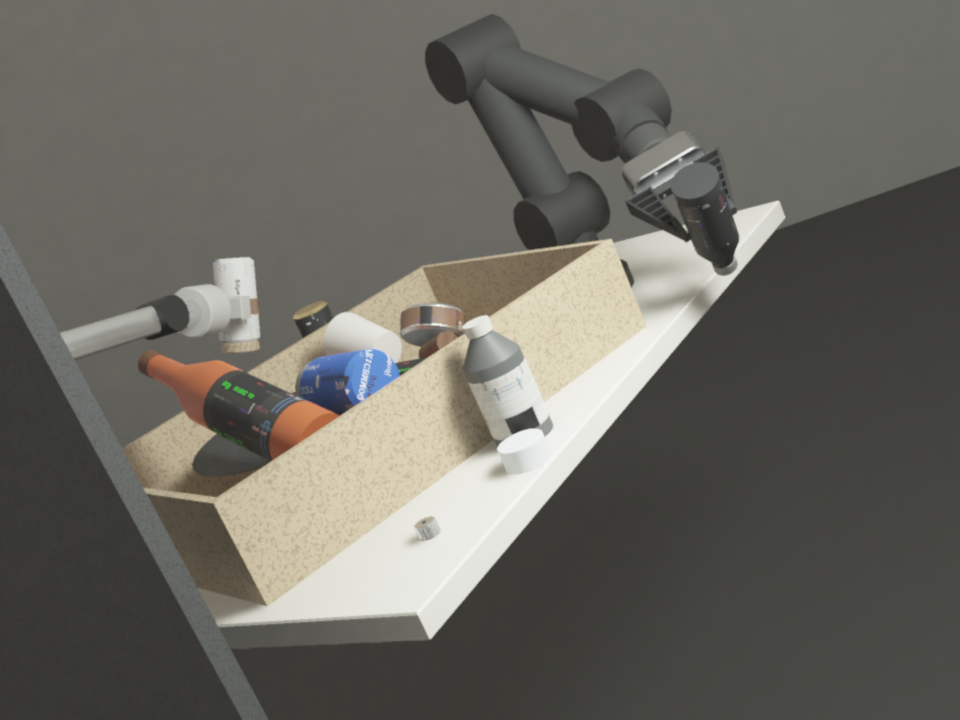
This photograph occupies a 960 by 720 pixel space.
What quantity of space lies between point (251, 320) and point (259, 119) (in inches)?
119.25

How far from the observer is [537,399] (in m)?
1.41

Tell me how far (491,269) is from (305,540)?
579 millimetres

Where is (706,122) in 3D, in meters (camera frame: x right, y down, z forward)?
(0.793, -0.831, 4.575)

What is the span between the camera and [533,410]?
4.598ft

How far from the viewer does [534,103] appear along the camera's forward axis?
68.10 inches

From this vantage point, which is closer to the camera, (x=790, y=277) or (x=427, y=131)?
(x=790, y=277)

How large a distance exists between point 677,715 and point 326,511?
112.0 cm

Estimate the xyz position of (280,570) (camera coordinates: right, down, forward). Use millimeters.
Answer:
(-199, 210, 1302)

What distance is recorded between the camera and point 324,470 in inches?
52.58

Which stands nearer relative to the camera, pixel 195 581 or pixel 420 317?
pixel 195 581

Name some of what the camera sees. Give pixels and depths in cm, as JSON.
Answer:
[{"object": "bottle", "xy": [238, 404], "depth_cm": 141.4}]

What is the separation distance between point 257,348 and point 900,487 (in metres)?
1.37

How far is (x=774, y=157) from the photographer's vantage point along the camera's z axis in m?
4.58

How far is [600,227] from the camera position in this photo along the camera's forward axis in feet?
5.87

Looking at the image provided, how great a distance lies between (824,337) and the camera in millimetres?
3541

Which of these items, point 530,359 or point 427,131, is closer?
point 530,359

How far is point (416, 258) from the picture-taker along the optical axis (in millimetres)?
4949
